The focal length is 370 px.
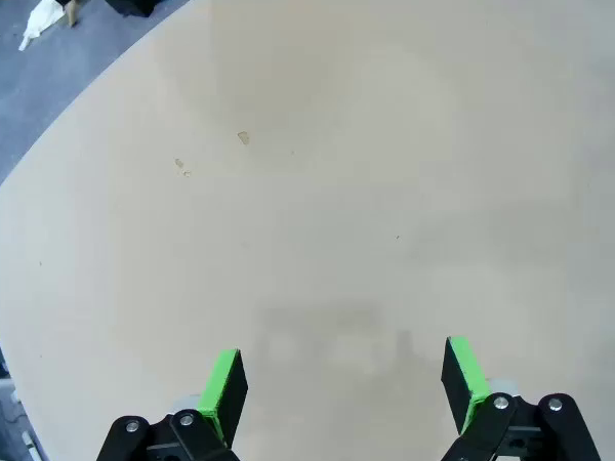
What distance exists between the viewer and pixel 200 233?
27.1 cm

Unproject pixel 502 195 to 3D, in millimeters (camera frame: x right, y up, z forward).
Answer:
(134, 24, 230)

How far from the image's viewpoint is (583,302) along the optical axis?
20.5cm

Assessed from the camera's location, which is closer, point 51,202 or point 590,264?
point 590,264

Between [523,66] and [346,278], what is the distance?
218 millimetres

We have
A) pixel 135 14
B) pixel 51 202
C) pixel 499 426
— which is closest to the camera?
pixel 499 426

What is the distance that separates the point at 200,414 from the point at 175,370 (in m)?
0.188

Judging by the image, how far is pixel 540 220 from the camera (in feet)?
0.725

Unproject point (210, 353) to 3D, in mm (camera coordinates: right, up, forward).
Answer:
(-71, -90, 255)

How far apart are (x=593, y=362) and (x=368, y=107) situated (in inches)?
9.92

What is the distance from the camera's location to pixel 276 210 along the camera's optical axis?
0.859 feet

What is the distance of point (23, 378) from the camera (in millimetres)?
294

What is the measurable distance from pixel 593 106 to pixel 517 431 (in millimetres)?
272

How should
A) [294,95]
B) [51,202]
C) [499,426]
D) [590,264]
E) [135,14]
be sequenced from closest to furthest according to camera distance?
[499,426]
[590,264]
[294,95]
[51,202]
[135,14]

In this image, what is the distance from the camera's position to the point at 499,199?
0.754ft

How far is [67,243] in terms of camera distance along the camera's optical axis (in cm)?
30.1

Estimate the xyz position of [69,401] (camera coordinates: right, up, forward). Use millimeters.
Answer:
(-228, -164, 276)

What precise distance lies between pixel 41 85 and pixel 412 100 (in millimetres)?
2187

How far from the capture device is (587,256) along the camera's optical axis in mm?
209

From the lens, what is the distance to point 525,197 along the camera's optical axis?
226mm

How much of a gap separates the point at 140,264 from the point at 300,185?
0.473 feet

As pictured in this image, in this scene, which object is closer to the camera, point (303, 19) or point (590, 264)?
point (590, 264)

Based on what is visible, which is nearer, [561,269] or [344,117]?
[561,269]
